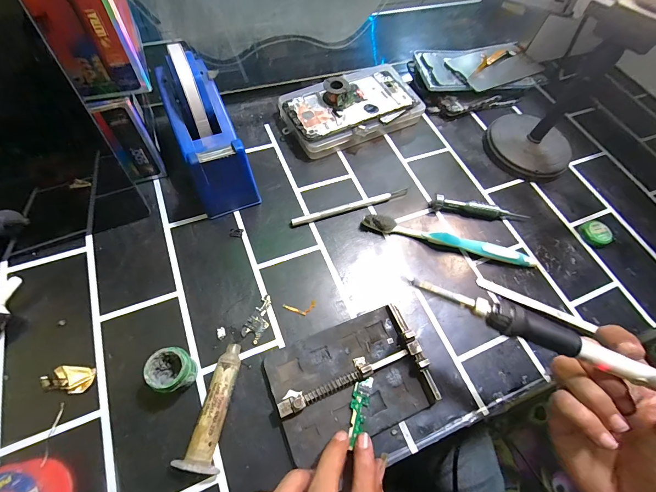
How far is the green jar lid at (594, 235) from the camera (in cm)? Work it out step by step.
Opposite edges: (588, 221), (604, 246)
True size parallel to the image plane ≈ 3.4 cm
Size in pixels = √((604 − 588)² + (246 − 221)²) = 30 px
Focal length ≈ 310 px
Distance = focal length × true size ÷ size in pixels = 310 × 3.4 ÷ 30 = 35.1 cm
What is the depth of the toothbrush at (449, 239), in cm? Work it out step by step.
Opposite edges: (363, 219), (536, 263)
True size parallel to the image plane ≈ 18.8 cm
Size in pixels = √((536 − 363)² + (263 − 219)²) = 179 px
Distance = focal length × true size ÷ size in pixels = 310 × 18.8 ÷ 179 = 32.6 cm
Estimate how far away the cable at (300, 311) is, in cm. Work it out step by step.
Opposite edges: (282, 307), (316, 302)
True size parallel to the image plane ≈ 3.2 cm
Size in pixels = √((316 − 282)² + (307 − 302)²) = 34 px
Distance = focal length × true size ÷ size in pixels = 310 × 3.2 ÷ 34 = 29.2 cm
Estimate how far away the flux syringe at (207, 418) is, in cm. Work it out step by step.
Opposite edges: (239, 344), (181, 470)
True size parallel to the image plane ≈ 10.6 cm
Size in pixels = √((239 − 181)² + (470 − 344)²) = 139 px
Distance = focal length × true size ÷ size in pixels = 310 × 10.6 ÷ 139 = 23.6 cm
